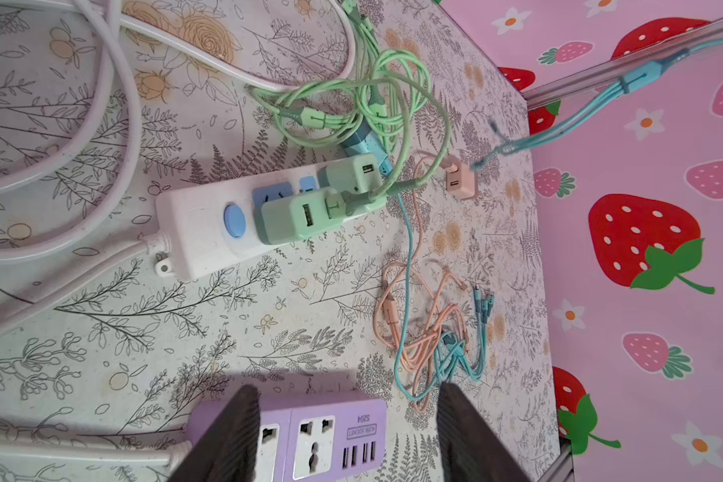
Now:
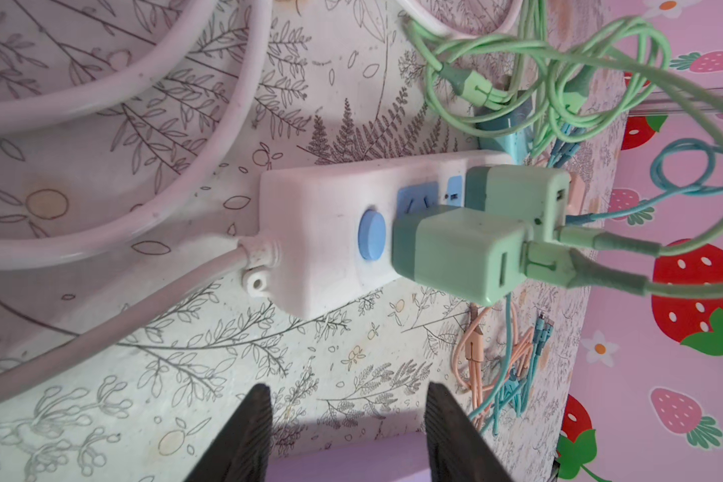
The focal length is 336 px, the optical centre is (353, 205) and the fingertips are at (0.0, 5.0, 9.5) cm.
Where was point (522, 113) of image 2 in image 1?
[365, 126]
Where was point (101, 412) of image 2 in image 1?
[65, 356]
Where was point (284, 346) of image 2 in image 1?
[198, 314]
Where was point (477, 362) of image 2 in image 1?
[395, 323]
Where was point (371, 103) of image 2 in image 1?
[236, 144]
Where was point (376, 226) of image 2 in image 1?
[234, 214]
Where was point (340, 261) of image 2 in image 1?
[210, 238]
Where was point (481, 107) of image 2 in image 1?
[329, 130]
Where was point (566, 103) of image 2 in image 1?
[375, 112]
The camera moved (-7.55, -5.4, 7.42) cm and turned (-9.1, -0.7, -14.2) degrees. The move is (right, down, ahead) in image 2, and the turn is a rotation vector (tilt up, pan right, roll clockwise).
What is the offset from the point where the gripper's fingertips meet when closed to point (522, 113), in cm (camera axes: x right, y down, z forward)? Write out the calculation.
Same point in image 1: (365, 126)
Lens distortion: small
With the camera's turn undone = (365, 126) rotated by (9.1, 0.7, 14.2) degrees = (397, 74)
Disparity in x = 397 - 522 = -125 px
Pixels from centre = 397 - 353 = 44 px
Depth = (focal length · move right - pixels from centre · move ahead) / disparity = (336 · (-7.55) - 44 · 7.42) / (-125) = (-2536.8 - 326.48) / (-125) = -2863.28 / (-125) = 22.9 cm
Right of the camera ≈ 11.5 cm
Down from the camera ≈ -5.9 cm
Offset = (right, down, depth) - fingertips = (11.5, -5.9, 22.9) - (0.0, 5.0, 9.5) = (11.5, -10.9, 13.4) cm
If I closed now, would that point be between the fingertips? no
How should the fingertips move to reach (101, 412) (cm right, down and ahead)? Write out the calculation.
Same point in image 1: (65, 356)
Lens distortion: small
With the camera's turn undone = (65, 356) rotated by (9.1, 0.7, 14.2) degrees = (63, 226)
Disparity in y = 226 - 412 = -186 px
Pixels from centre = 226 - 205 = 21 px
Depth = (focal length · move down - pixels from centre · move ahead) / disparity = (336 · (-5.4) - 21 · 7.42) / (-186) = (-1814.4 - 155.82) / (-186) = -1970.22 / (-186) = 10.6 cm
Right of the camera ≈ -8.0 cm
Down from the camera ≈ 6.1 cm
Offset = (right, down, depth) - fingertips = (-8.0, 6.1, 10.6) - (0.0, 5.0, 9.5) = (-8.0, 1.1, 1.1) cm
If I closed now, would that point be between the fingertips? no
